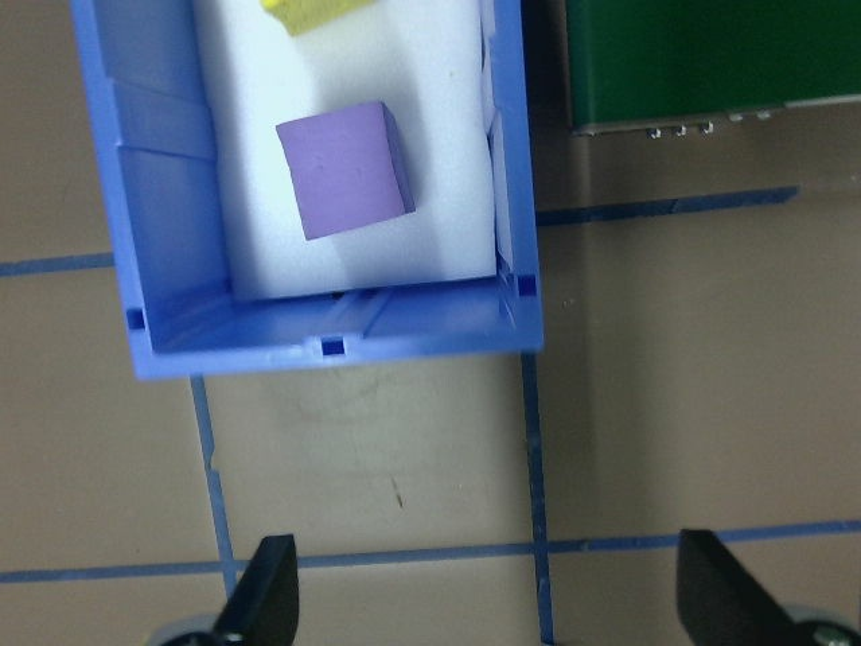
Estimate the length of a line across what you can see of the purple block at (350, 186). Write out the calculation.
Real span ≈ 6.3 cm
Edge pixels: (332, 112), (361, 227)
Span in the image = sqrt((361 - 332)^2 + (227 - 112)^2) = 119 px
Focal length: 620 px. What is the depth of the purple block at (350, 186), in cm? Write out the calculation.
Distance from the camera = focal length * real span / span in the image = 620 * 6.3 / 119 = 32.8 cm
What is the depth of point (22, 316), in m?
0.450
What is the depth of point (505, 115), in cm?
28.4
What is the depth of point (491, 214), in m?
0.387
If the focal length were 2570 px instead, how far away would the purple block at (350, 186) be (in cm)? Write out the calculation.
Distance from the camera = focal length * real span / span in the image = 2570 * 6.3 / 119 = 136.1 cm
